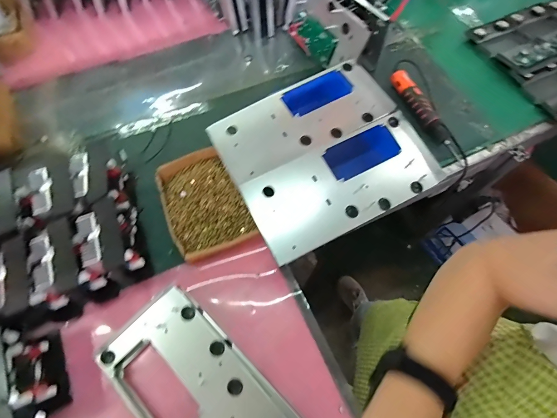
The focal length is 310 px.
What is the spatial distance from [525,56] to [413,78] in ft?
1.059

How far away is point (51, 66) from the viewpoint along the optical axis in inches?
37.90

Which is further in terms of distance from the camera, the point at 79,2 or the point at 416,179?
the point at 79,2

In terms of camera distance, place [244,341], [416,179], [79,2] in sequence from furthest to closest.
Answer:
[79,2] → [416,179] → [244,341]

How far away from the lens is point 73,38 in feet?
3.395

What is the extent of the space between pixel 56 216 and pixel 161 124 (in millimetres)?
352

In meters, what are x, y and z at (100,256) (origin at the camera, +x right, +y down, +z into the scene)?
(-0.304, 0.080, 0.522)

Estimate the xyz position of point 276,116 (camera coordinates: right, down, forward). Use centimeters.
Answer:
(-0.4, -20.6, 68.0)

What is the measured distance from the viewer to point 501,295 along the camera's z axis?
0.275 meters

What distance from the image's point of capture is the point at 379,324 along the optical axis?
0.701 meters

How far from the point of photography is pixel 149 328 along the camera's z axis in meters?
0.548

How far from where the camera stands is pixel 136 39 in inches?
41.44

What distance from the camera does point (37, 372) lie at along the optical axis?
0.501 metres

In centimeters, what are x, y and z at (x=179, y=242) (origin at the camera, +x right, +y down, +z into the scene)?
(-19.7, 6.7, 61.4)

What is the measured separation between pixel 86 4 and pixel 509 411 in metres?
1.342

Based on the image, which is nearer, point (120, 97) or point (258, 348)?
point (258, 348)

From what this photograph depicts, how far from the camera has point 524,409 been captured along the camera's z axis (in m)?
0.240

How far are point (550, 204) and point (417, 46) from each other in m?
0.725

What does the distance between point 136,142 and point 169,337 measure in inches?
18.32

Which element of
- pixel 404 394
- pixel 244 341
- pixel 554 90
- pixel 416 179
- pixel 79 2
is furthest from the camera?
pixel 79 2

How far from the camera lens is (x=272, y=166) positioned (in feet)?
2.096

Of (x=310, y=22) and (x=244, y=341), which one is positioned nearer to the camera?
(x=244, y=341)

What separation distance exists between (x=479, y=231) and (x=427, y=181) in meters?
0.607
